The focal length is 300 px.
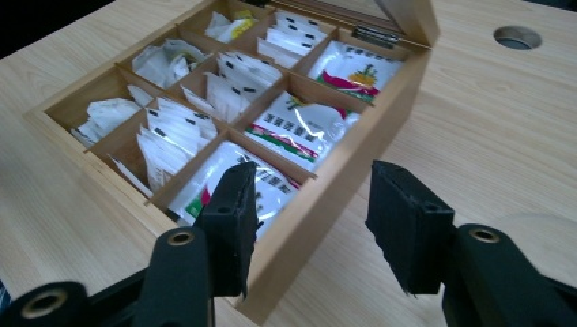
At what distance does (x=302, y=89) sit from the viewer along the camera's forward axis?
227 mm

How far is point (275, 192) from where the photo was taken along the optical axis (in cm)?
17.4

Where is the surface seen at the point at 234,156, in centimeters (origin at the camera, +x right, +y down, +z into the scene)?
(-3.5, -0.5, 19.3)

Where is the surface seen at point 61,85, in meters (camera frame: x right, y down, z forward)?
(-0.283, -0.097, 0.367)

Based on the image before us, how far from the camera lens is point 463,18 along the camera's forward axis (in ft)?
1.227

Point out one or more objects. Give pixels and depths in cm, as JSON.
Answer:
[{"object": "sachet", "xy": [300, 126], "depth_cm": 20.3}]

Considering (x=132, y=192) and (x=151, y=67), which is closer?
(x=132, y=192)

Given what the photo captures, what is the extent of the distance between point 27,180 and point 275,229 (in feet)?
0.918

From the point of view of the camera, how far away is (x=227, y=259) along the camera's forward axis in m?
0.073

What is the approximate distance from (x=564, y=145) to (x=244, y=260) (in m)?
0.311

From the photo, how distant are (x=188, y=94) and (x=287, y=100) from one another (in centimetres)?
8.0

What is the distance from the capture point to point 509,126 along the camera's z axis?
0.272 metres

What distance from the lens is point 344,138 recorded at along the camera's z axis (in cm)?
18.6

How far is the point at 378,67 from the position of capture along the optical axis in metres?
0.226

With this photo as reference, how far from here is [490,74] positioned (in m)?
0.313

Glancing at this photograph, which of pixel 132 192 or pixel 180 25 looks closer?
pixel 132 192

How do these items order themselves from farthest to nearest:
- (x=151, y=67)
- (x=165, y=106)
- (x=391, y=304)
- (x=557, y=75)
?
(x=557, y=75) > (x=151, y=67) > (x=165, y=106) > (x=391, y=304)

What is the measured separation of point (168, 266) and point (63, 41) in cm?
51.4
